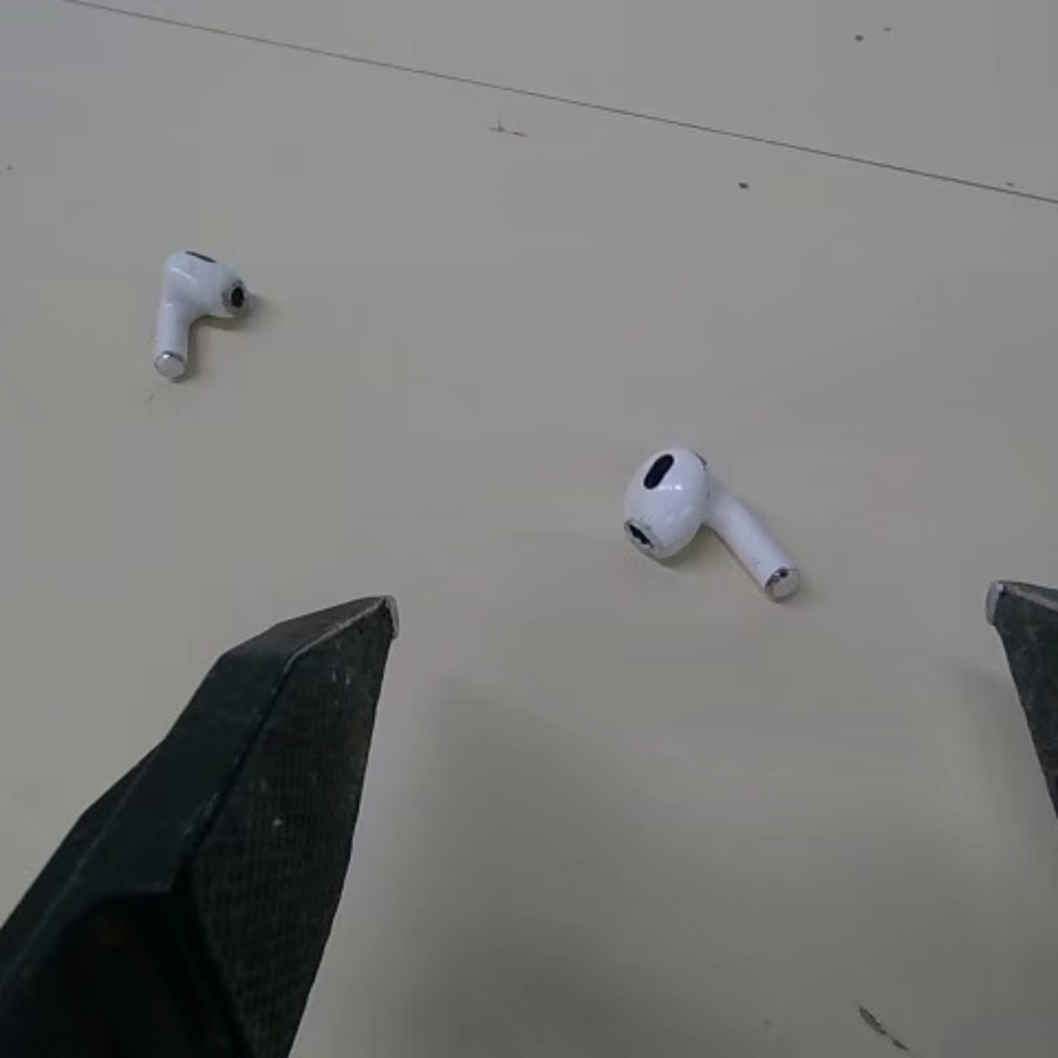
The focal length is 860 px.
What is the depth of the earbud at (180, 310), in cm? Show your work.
True size ≈ 1.9 cm
Edges: (156, 336), (223, 267)
Apparent size = √((223 - 156)² + (336 - 267)²) = 96 px
Depth = focal length · true size / apparent size = 860 · 1.9 / 96 = 17.0 cm
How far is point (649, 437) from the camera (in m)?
0.147
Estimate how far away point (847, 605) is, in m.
0.125
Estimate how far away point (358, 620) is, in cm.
9.1
